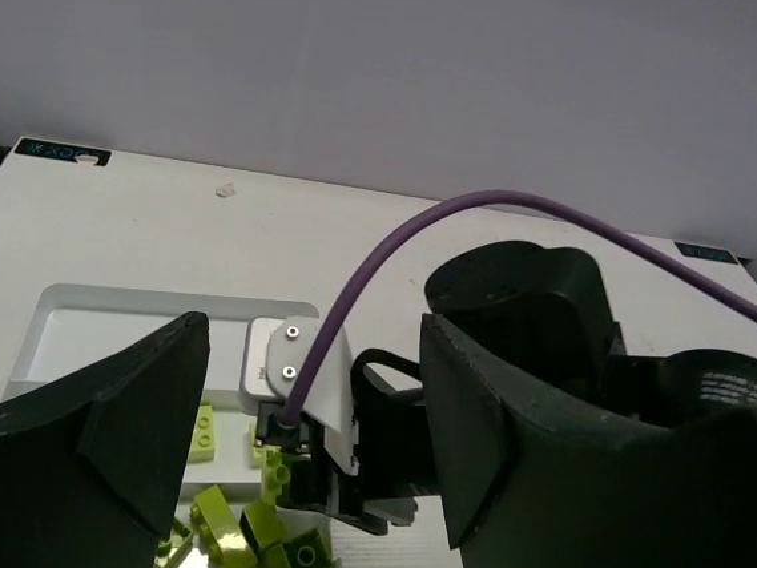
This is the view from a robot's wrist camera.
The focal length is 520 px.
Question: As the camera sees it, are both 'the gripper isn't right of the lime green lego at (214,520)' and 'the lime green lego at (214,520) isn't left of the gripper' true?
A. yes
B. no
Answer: B

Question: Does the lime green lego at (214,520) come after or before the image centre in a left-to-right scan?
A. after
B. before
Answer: B

